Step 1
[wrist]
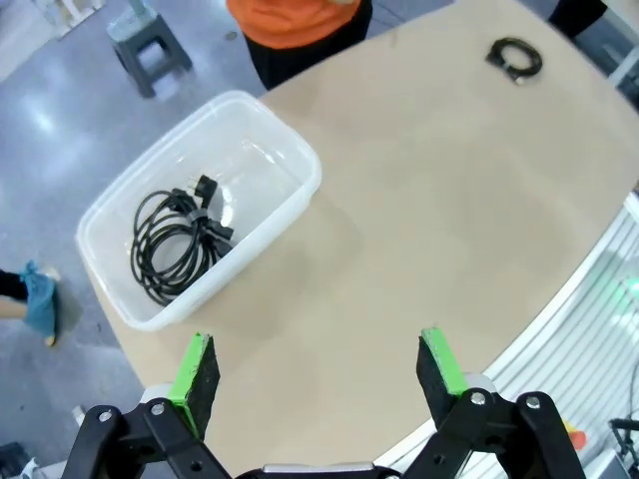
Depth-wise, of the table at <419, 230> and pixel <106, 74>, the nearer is the table at <419, 230>.
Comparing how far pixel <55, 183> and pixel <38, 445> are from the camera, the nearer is pixel <38, 445>.
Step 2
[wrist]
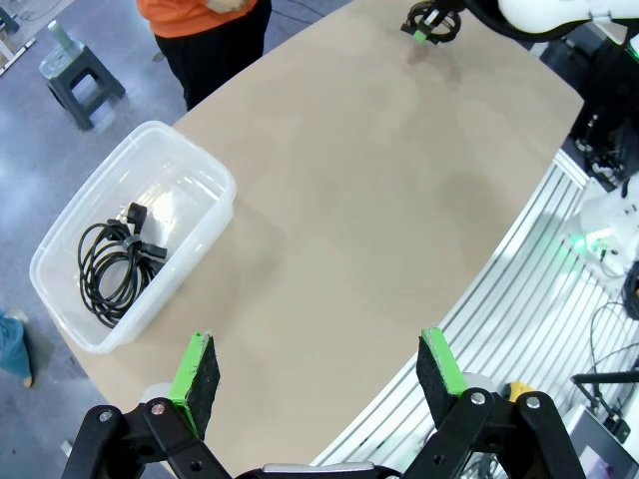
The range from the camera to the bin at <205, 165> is 0.5 m.
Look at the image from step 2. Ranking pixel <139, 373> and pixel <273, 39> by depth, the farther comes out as pixel <273, 39>.
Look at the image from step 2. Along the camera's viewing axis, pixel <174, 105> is 1.7 m out.
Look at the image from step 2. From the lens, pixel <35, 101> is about 1.8 m away.
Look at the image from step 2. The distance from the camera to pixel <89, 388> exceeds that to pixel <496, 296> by 0.6 m.
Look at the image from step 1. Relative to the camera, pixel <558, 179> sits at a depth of 0.6 m.
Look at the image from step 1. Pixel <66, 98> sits 1.8 m from the camera.
